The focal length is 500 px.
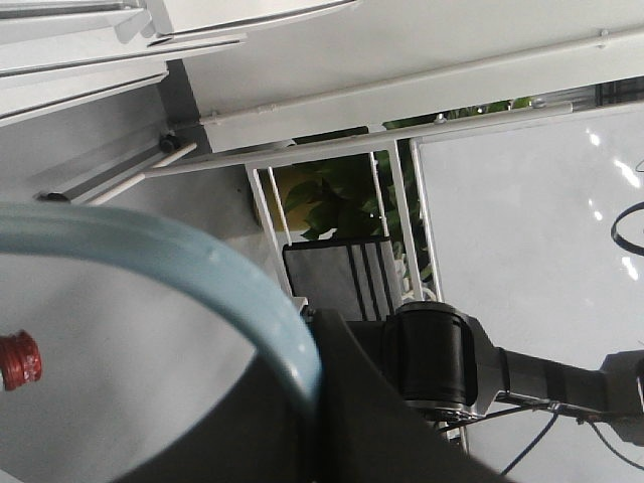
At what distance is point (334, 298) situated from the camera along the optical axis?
132.7 cm

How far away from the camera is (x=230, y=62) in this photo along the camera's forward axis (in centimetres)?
146.0

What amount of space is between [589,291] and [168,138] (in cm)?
119.8

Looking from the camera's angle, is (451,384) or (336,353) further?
(451,384)

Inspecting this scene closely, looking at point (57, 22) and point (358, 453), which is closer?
point (358, 453)

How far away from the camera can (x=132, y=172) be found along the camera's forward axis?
136.8 cm

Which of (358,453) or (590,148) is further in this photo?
(590,148)

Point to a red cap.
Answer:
(18,360)

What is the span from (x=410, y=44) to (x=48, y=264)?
1.028 meters

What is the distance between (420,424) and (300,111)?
1422 millimetres

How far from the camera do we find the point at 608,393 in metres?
0.507

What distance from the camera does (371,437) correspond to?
0.224ft

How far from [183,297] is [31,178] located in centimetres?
64.8

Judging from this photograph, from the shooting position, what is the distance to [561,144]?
1016 millimetres

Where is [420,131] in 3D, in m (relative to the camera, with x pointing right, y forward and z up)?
(0.240, 1.080, 0.196)

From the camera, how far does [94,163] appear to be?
1254 millimetres

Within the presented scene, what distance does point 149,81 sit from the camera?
1274mm

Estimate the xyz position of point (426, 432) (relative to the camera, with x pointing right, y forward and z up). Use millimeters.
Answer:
(16, 70, -30)
